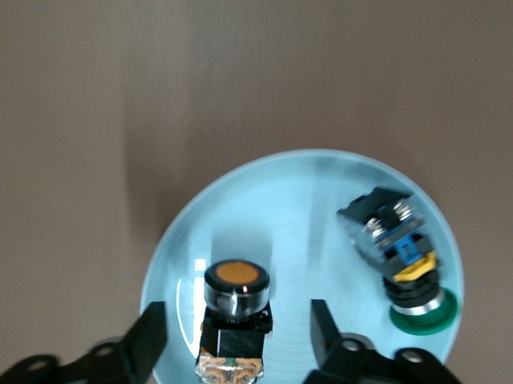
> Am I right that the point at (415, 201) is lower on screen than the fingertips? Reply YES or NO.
NO
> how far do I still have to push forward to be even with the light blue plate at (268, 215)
approximately 0.018 meters
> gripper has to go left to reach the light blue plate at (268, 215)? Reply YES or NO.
NO
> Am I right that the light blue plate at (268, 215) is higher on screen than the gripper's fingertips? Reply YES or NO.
YES
